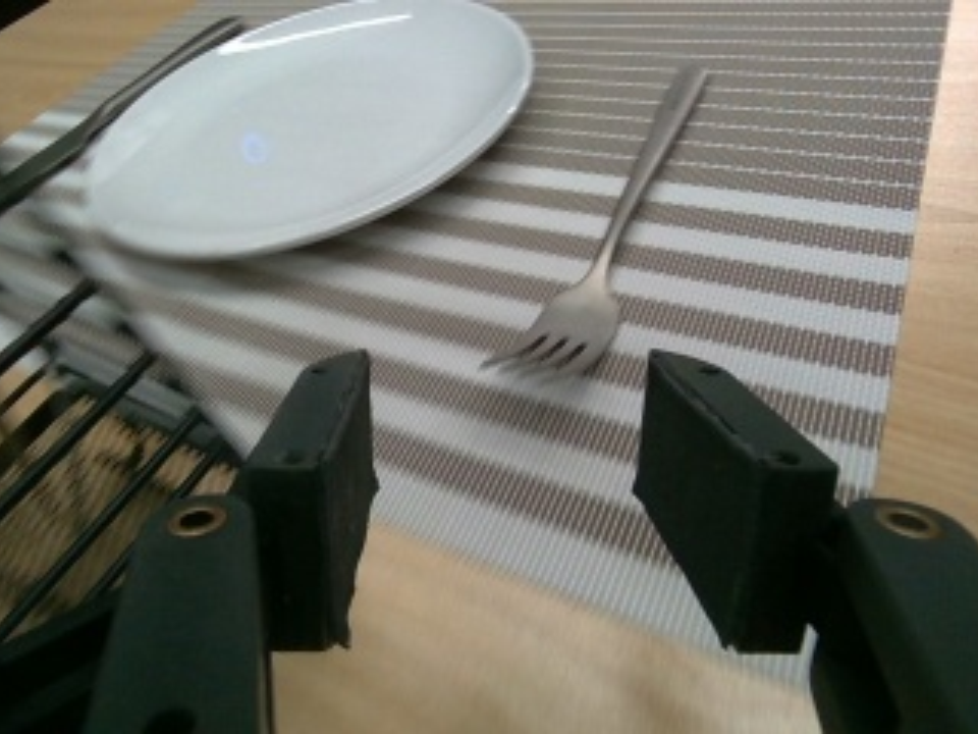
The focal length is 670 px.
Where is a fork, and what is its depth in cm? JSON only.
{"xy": [563, 344], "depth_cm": 19.5}
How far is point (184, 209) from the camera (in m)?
0.278
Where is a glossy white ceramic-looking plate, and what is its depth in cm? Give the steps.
Pixel: (328, 114)
Opposite edges: (85, 201), (529, 53)
Size in the image = √((529 − 85)² + (201 − 53)²) = 468 px
Physical size ≈ 19.6 cm
Distance from the camera = focal length × physical size ÷ size in the image = 670 × 19.6 ÷ 468 = 28.1 cm
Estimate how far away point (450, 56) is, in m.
0.312
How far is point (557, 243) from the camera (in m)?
0.224
